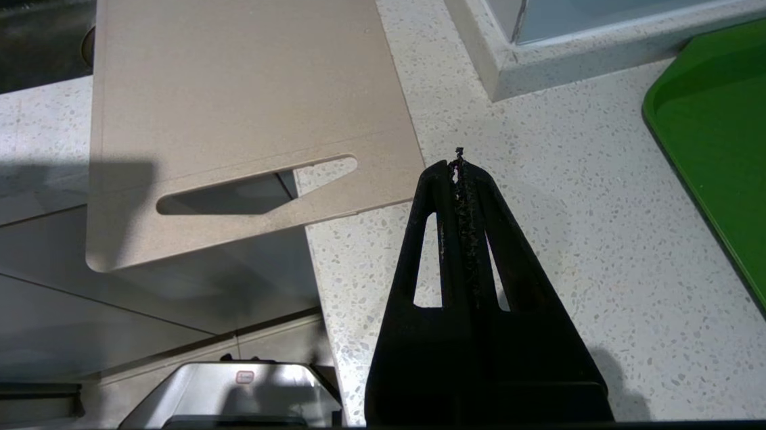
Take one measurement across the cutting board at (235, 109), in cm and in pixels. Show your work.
Real size ≈ 24.0 cm
Edges: (93, 109), (407, 109)
Size in pixels = 407 − 93 = 314 px
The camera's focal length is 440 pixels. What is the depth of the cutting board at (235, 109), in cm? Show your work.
Depth = focal length × real size / size in pixels = 440 × 24.0 / 314 = 33.6 cm
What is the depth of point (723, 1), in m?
0.350
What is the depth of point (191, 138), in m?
0.324
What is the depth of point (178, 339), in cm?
91.2
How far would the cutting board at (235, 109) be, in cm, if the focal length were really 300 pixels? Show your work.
Depth = focal length × real size / size in pixels = 300 × 24.0 / 314 = 22.9 cm
